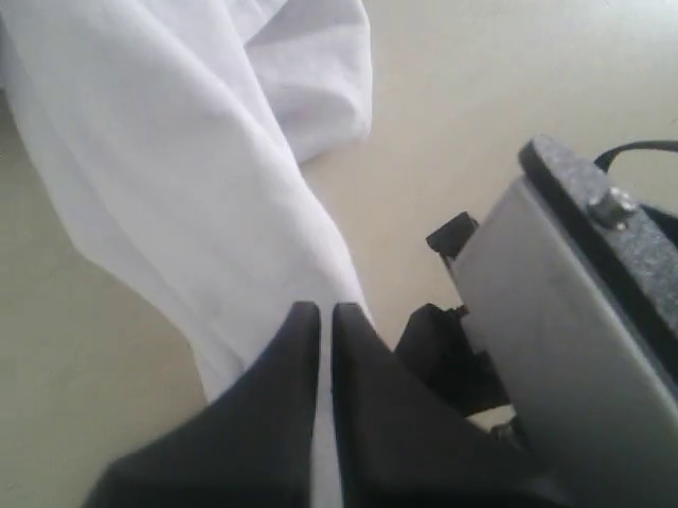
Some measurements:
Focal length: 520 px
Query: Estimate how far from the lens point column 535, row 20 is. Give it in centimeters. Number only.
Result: 30.6
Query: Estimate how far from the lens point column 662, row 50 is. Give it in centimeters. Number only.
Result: 34.1
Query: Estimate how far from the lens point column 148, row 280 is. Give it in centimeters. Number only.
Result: 21.2
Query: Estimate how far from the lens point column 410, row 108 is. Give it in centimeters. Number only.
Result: 27.1
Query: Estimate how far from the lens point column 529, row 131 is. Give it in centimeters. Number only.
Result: 29.7
